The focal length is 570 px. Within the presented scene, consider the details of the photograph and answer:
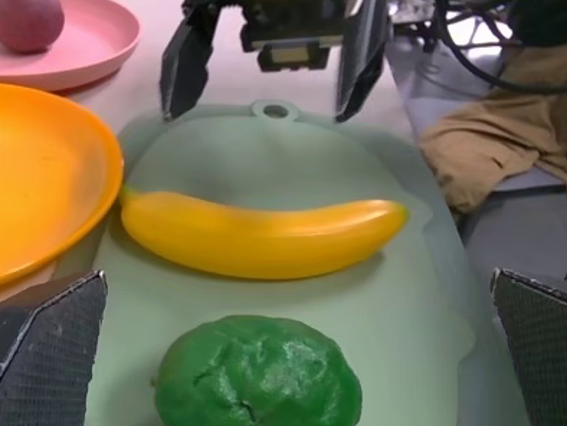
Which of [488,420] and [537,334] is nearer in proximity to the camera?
[537,334]

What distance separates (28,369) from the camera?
0.068m

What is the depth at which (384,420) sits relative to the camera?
21.6 cm

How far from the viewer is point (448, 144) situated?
3.407 feet

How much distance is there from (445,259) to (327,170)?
9.7 cm

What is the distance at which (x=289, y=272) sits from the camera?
0.898 feet

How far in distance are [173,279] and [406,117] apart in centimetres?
26.3

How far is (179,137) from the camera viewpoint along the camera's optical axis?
0.368 meters

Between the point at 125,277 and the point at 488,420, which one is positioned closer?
the point at 488,420

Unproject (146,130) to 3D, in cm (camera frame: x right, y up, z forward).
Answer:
(-9.2, 5.5, 37.6)

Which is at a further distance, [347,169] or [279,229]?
[347,169]

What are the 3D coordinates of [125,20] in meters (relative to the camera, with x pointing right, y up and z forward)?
(-0.136, 0.166, 0.486)

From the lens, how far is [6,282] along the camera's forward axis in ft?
0.800

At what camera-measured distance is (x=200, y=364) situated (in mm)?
176

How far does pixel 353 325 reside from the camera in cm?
25.6

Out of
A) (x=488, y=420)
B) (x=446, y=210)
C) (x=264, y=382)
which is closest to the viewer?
(x=264, y=382)

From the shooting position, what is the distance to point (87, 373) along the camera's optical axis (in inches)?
3.55

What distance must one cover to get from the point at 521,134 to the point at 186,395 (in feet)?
3.361

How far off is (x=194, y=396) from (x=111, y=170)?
17.0cm

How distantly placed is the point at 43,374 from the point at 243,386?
107 mm

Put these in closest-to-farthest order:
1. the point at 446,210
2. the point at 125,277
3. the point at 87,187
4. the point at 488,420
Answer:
the point at 488,420
the point at 125,277
the point at 87,187
the point at 446,210

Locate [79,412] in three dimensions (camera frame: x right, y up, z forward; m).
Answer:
(-0.032, -0.032, 0.086)

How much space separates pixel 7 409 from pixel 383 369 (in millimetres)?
194
